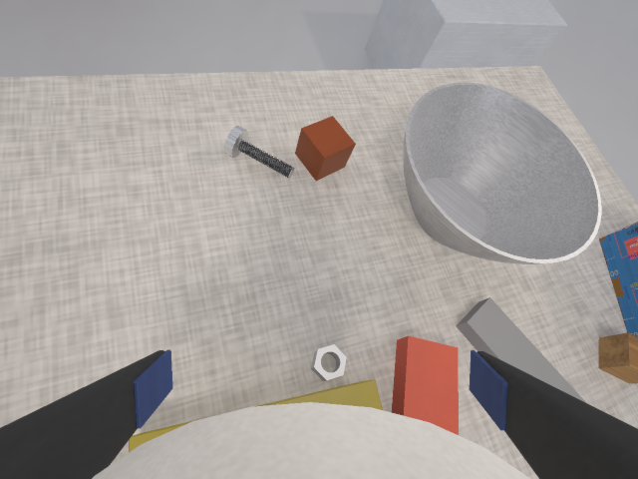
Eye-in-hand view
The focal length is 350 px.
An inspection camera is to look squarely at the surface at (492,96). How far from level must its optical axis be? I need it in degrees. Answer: 17°
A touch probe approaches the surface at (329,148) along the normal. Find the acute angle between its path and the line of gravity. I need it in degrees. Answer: 1°
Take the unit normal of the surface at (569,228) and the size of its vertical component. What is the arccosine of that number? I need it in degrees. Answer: 66°
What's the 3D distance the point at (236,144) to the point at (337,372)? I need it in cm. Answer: 17.8cm
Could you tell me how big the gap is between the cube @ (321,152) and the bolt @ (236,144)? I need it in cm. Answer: 1.5cm
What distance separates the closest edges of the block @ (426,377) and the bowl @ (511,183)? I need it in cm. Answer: 6.2cm
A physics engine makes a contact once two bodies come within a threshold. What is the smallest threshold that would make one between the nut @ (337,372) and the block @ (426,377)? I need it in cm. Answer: 3.7cm
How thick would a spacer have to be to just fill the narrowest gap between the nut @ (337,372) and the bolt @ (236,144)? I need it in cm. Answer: 12.8cm
